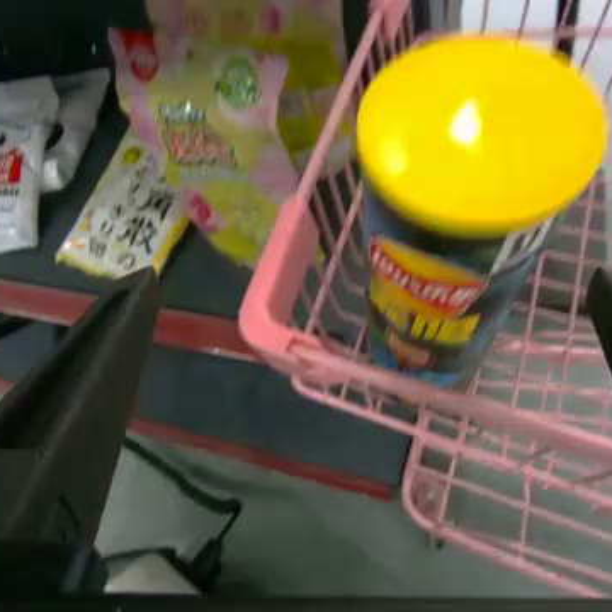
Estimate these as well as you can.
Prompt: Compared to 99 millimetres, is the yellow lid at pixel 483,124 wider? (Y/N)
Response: N

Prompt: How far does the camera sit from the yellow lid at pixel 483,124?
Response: Around 156 millimetres

